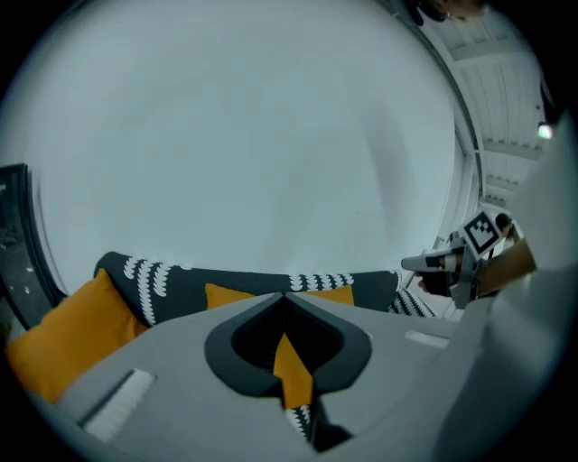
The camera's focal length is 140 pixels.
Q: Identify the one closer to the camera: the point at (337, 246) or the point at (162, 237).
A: the point at (162, 237)
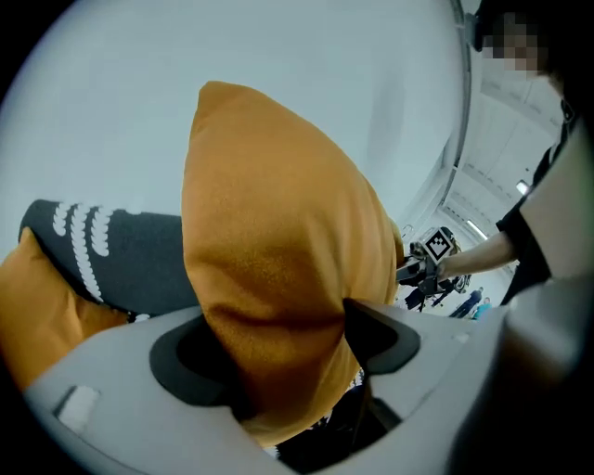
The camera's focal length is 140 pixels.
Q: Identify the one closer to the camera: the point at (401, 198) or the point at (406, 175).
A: the point at (406, 175)
